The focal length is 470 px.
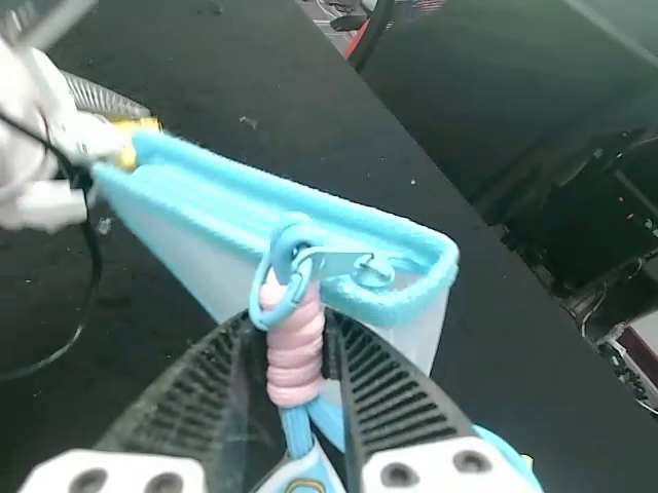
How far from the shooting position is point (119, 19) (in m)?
0.474

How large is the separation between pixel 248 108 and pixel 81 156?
0.268 m

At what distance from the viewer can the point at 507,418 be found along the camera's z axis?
0.372m

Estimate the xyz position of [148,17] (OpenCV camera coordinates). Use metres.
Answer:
(-0.182, -0.234, 0.490)

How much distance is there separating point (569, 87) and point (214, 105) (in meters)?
0.475

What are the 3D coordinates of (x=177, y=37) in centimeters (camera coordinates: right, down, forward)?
(-15.2, -21.4, 49.0)

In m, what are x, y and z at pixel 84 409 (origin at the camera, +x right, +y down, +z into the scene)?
(-0.136, 0.096, 0.267)

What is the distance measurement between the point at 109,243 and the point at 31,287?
0.055 metres

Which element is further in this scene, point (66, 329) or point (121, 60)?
point (121, 60)

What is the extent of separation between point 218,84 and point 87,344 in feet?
0.959

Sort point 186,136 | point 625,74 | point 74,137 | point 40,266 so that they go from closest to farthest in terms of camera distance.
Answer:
point 74,137, point 40,266, point 186,136, point 625,74

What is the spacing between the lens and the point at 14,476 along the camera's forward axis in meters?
0.238

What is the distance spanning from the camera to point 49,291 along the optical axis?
0.970 ft

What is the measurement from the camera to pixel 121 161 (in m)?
0.223

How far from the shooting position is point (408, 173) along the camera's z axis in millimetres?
503

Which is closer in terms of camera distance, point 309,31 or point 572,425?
point 572,425

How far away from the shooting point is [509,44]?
0.653 meters

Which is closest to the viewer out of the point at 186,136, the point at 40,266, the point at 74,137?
the point at 74,137

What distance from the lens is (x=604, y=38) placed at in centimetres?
57.8

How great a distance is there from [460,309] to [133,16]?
43.8 centimetres

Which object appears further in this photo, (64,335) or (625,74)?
(625,74)

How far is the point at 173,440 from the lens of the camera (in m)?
0.079

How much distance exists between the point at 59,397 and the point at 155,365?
54 millimetres
